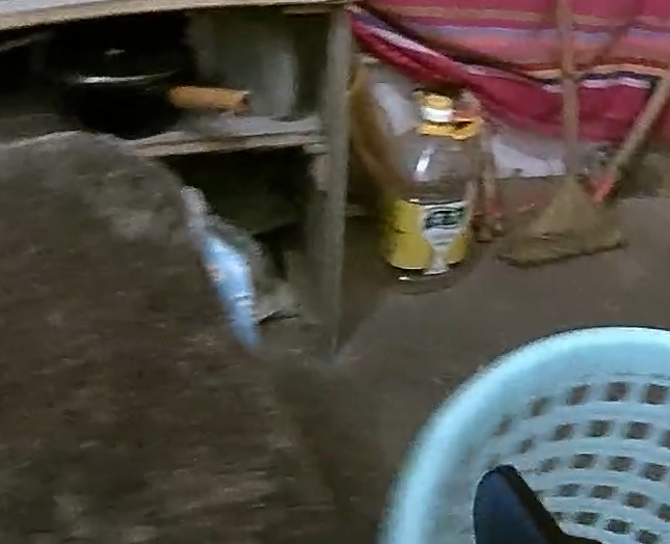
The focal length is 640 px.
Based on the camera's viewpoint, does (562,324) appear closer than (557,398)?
No

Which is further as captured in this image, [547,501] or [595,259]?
[595,259]

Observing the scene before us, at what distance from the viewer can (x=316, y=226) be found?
914 millimetres

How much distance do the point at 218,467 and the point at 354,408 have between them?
2.349ft

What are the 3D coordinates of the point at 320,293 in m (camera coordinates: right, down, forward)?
(-0.021, 0.031, 0.945)

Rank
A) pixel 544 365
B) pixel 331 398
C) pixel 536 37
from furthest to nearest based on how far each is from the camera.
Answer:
pixel 536 37 > pixel 331 398 > pixel 544 365

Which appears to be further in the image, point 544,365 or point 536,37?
point 536,37

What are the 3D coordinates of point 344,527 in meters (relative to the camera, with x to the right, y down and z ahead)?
(0.005, 0.087, 0.207)

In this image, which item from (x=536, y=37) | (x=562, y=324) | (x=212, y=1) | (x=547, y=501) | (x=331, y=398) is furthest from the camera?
(x=536, y=37)

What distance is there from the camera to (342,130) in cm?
78.3

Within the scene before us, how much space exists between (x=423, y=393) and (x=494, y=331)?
0.20m

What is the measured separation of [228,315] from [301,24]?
0.54 m

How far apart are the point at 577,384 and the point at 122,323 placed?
0.680ft

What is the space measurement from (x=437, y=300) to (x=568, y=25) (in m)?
0.62

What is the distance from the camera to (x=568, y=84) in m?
1.21

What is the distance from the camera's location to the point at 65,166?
378 mm

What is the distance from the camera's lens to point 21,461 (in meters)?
0.21

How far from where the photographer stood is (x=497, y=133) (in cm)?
131.7

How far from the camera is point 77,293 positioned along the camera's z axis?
0.926 ft

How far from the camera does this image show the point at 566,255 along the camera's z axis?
1242 mm

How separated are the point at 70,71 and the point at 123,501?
2.176 feet

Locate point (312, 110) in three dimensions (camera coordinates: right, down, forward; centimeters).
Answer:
(-2.6, -20.6, 80.3)

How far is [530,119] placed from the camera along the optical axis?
130.2 centimetres
